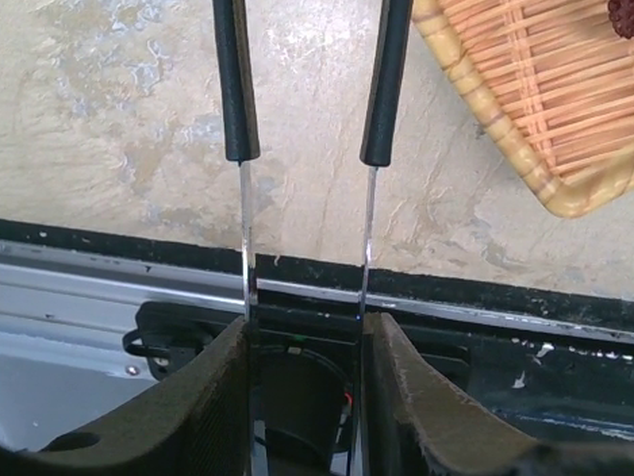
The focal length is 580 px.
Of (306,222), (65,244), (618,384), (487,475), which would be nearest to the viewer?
(487,475)

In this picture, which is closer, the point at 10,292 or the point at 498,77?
the point at 498,77

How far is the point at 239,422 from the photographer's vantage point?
4.69 inches

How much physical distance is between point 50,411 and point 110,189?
24.2 cm

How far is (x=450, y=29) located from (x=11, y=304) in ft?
1.10

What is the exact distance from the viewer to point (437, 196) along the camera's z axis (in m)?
0.27

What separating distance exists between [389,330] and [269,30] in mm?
152

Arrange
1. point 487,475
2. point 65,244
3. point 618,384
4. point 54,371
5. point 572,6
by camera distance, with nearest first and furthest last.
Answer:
point 487,475
point 572,6
point 618,384
point 65,244
point 54,371

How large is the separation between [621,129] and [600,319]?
5.89 inches

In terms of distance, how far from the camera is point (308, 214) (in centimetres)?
29.3

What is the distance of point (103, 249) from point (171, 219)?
77 millimetres

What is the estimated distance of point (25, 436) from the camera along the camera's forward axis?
495mm

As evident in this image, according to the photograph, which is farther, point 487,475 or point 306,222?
point 306,222

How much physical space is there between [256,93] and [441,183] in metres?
0.09

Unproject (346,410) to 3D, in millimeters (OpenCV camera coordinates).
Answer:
(18, 103, 351)

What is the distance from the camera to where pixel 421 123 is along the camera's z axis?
9.74 inches

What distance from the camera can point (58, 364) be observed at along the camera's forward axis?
422mm

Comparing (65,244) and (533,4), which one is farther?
(65,244)

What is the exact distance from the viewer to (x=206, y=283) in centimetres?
35.1

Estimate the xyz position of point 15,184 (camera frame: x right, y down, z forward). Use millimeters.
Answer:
(-164, -29, 323)

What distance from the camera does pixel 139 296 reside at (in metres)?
0.36

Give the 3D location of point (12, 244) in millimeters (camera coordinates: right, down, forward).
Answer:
(-195, 4, 382)

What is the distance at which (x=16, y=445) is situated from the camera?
51.1 cm
